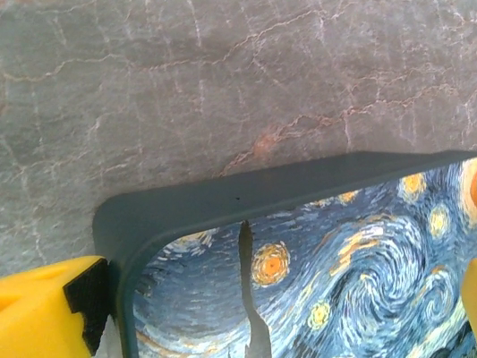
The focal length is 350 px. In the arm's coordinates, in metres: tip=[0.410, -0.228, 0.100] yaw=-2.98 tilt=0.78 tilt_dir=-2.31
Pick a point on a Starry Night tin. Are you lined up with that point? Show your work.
Starry Night tin: at (335, 257)
Spot straight below the gripper: (270, 266)
Gap right in the image: about 0.026 m
Gap up in the image: about -0.002 m
Image right, in the arm's axes = (cos(yaw), sin(yaw)) = (cos(-2.98), sin(-2.98)) = (-0.987, -0.161)
Image up, in the arm's axes = (-sin(yaw), cos(yaw)) = (0.161, -0.987)
Move = gap right * image right + gap up * image up = 0.026 * (-0.987, -0.161) + (-0.002) * (0.161, -0.987) = (-0.026, -0.002) m
Target = tip + move = (0.410, -0.228) + (-0.026, -0.002) = (0.384, -0.230) m
Length of the move = sqrt((-0.026)^2 + (-0.002)^2) = 0.026 m
Lined up (within 0.02 m)? 0.026 >= 0.02, so no
